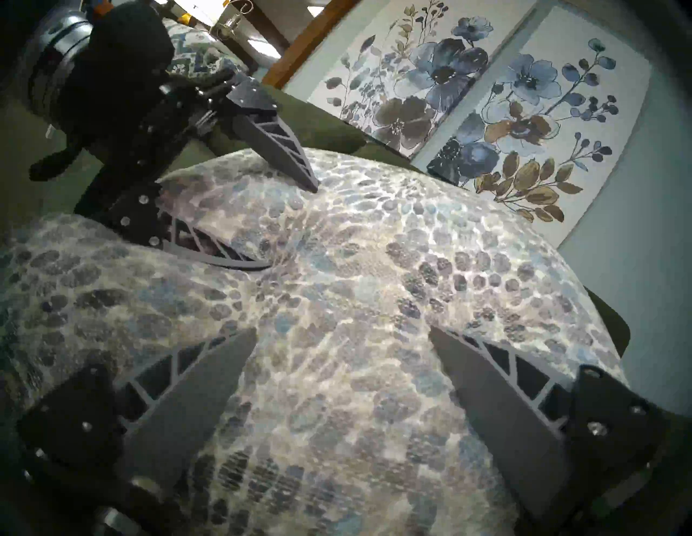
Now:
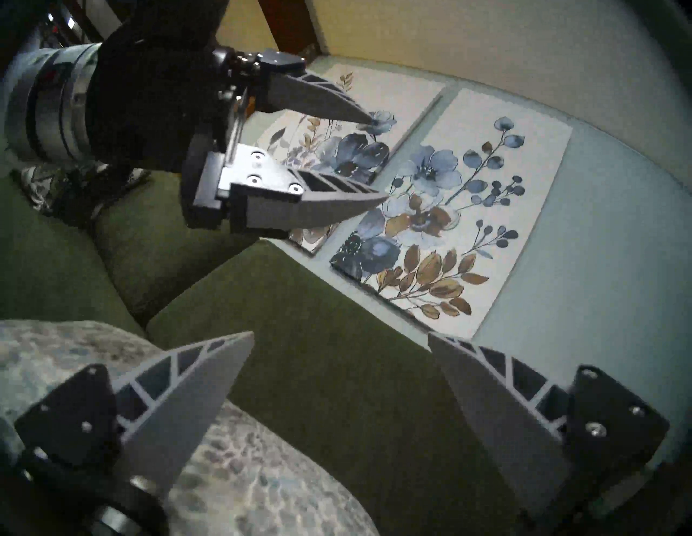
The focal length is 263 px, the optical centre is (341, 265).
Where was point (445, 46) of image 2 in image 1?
out of view
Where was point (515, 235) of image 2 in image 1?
[609, 151]
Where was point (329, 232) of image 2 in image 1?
[426, 138]
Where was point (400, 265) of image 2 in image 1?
[499, 171]
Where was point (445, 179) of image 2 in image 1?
[545, 89]
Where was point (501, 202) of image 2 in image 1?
[598, 118]
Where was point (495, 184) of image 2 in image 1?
[593, 100]
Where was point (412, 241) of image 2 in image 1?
[512, 147]
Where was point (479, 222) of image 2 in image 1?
[577, 134]
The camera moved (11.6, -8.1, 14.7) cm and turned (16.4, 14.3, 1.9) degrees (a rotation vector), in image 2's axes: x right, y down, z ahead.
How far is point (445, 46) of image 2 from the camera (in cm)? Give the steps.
Same point in image 1: out of view, so can't triangulate
Depth by eye ≈ 129.8 cm
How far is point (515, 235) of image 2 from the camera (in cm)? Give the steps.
Same point in image 1: (609, 151)
Lens distortion: too large to triangulate
Depth by eye ≈ 95.3 cm
